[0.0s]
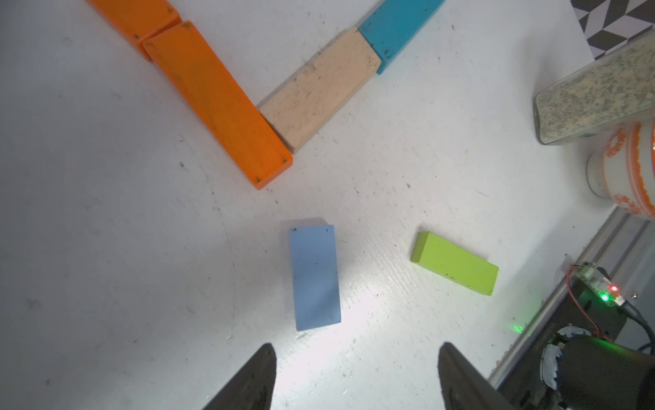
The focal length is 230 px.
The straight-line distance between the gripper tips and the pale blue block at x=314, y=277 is 5.7 centimeters.
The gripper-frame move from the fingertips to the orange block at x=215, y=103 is 7.1 centimeters to the left, 8.4 centimeters up and 7.7 centimeters forward.
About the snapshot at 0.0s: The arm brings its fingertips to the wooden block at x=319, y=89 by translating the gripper 1.6 centimeters to the left, 9.1 centimeters up and 10.9 centimeters forward.
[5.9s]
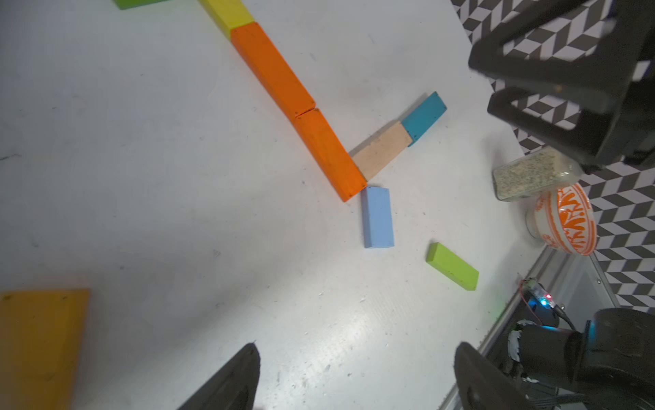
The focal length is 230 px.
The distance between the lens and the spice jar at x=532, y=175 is 31.3 centimeters.
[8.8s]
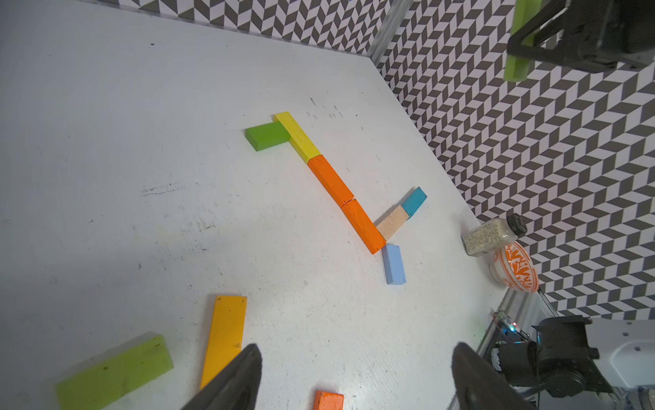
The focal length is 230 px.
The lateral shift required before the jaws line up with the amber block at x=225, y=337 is 11.6 centimeters to the left.
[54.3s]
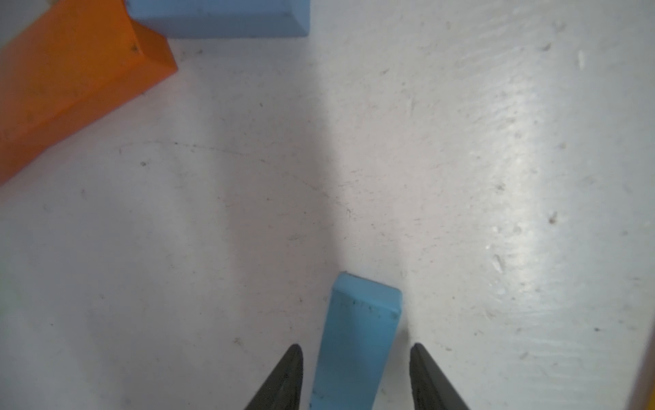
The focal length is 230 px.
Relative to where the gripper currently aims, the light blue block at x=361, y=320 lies 0.6 centimeters to the right and 1.6 centimeters up.
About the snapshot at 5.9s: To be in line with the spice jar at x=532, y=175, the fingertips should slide 25.6 centimeters to the right.
